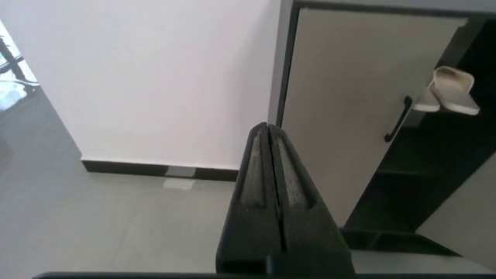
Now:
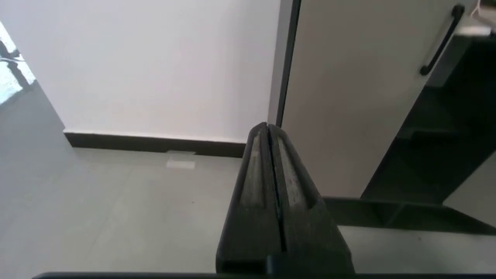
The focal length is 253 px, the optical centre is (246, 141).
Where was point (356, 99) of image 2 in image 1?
[334, 158]
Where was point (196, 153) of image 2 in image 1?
[197, 178]
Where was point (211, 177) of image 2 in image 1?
[213, 201]
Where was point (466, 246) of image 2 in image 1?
[437, 267]
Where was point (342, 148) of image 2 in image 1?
[324, 191]
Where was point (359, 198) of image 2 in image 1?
[342, 226]
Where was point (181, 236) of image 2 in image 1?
[186, 258]
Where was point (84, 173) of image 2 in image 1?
[98, 197]
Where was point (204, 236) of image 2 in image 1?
[206, 258]
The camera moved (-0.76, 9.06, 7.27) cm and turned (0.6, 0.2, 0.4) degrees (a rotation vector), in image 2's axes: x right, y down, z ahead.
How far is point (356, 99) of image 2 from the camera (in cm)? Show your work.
In image 1: (334, 158)
Lens distortion: small
With the camera's turn undone = (334, 158) rotated by (-0.6, -0.2, -0.4) degrees = (333, 160)
Disparity in y = 160 - 99 = 61 px
Pixels from centre = 160 - 141 = 19 px
Depth = (focal length · move down - pixels from centre · move ahead) / disparity = (253 · 9.06 - 19 · 7.27) / 61 = (2292.18 - 138.13) / 61 = 2154.05 / 61 = 35.3 cm
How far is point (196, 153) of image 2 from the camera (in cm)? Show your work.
In image 1: (197, 178)
Lens distortion: small
With the camera's turn undone = (197, 178) rotated by (-0.6, -0.2, -0.4) degrees = (196, 181)
Disparity in y = 181 - 153 = 28 px
Pixels from centre = 181 - 141 = 40 px
Depth = (focal length · move down - pixels from centre · move ahead) / disparity = (253 · 9.06 - 40 · 7.27) / 28 = (2292.18 - 290.8) / 28 = 2001.38 / 28 = 71.5 cm
